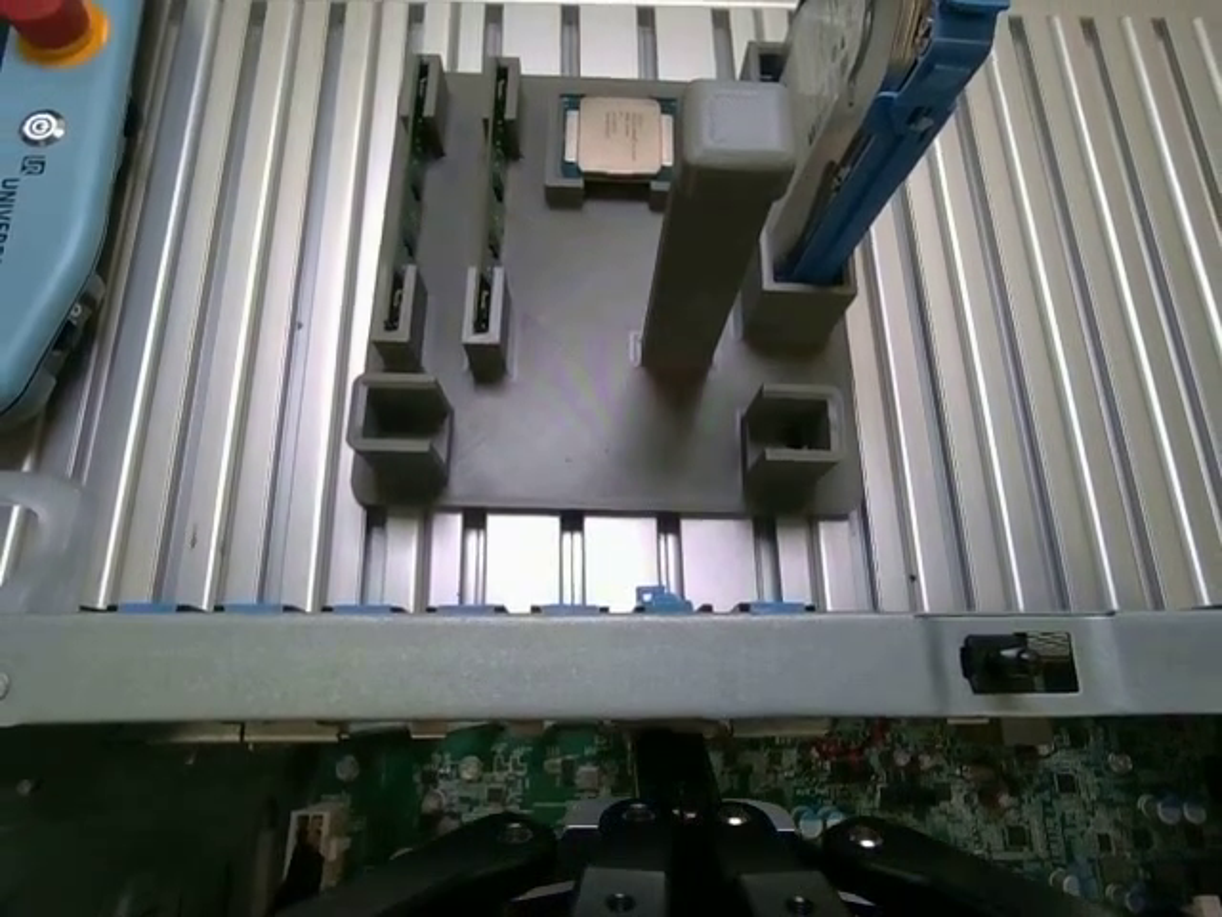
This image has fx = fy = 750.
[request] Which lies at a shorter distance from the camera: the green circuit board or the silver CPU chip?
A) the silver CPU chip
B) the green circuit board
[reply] B
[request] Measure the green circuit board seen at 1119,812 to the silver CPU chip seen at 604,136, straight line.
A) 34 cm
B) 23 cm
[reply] A
